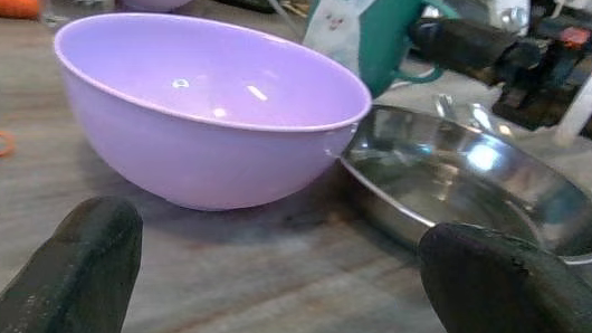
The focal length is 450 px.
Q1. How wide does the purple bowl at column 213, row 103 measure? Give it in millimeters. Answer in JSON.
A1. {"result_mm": 115}

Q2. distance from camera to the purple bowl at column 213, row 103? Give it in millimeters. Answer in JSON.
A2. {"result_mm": 262}

